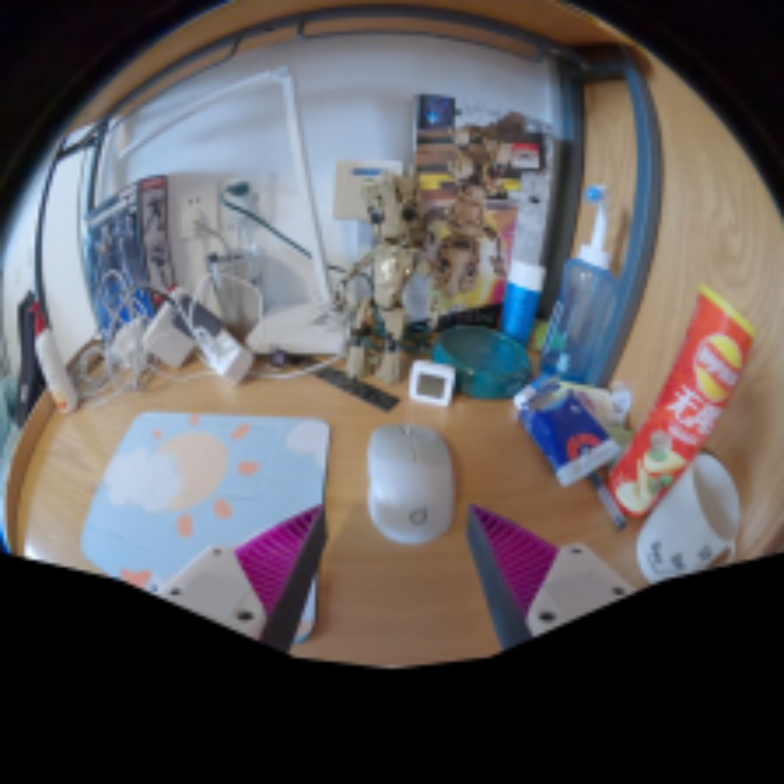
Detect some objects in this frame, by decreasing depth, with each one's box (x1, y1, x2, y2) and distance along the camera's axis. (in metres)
1. teal plastic bowl: [430, 326, 532, 399], 0.342 m
2. white power strip: [172, 287, 256, 385], 0.324 m
3. small white digital clock: [410, 360, 455, 406], 0.312 m
4. blue transparent bottle: [539, 186, 616, 385], 0.310 m
5. model kit box: [413, 94, 553, 329], 0.295 m
6. gold robot figure: [336, 172, 424, 385], 0.285 m
7. blue snack package: [522, 392, 620, 486], 0.254 m
8. blue mouse pad: [80, 413, 329, 588], 0.212 m
9. white computer mouse: [368, 424, 455, 542], 0.204 m

